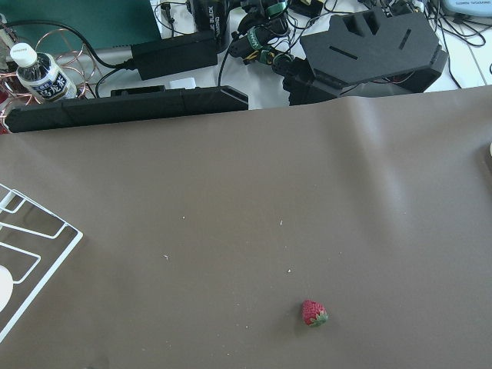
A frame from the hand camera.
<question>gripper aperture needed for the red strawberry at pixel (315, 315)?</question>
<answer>Around 32 millimetres, I'd say.</answer>
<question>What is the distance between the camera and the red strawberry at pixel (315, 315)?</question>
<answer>Its depth is about 464 millimetres.</answer>
